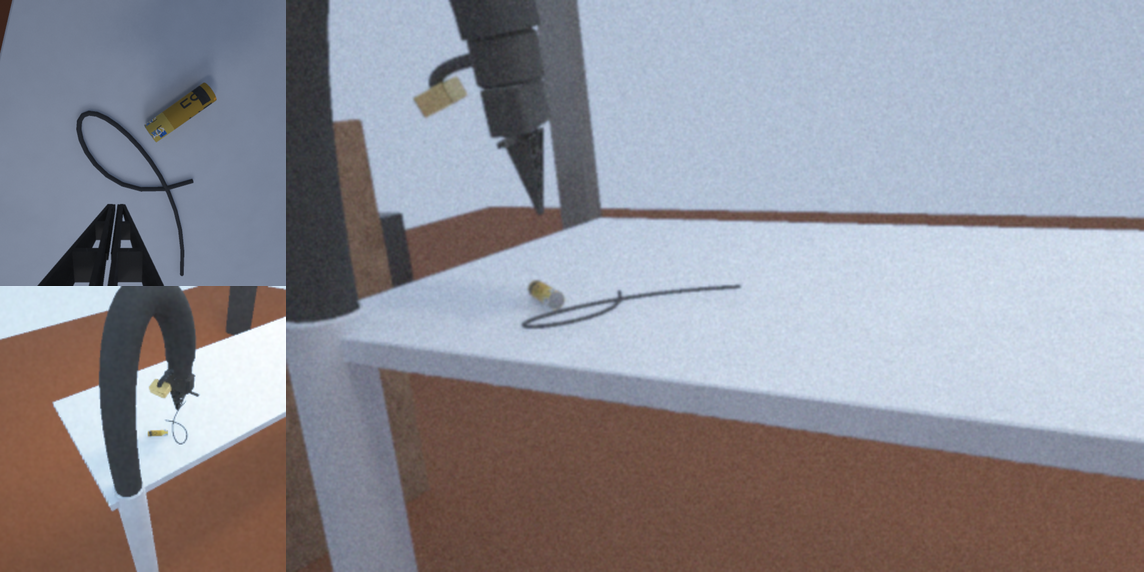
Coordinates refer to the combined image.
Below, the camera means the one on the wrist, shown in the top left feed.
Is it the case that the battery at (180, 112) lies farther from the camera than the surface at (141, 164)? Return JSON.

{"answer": false}

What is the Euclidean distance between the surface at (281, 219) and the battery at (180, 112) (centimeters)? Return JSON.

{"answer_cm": 21.5}

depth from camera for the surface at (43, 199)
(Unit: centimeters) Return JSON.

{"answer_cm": 25.3}

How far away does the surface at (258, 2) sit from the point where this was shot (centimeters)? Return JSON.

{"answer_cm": 21.3}

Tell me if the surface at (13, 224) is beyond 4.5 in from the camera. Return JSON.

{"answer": true}

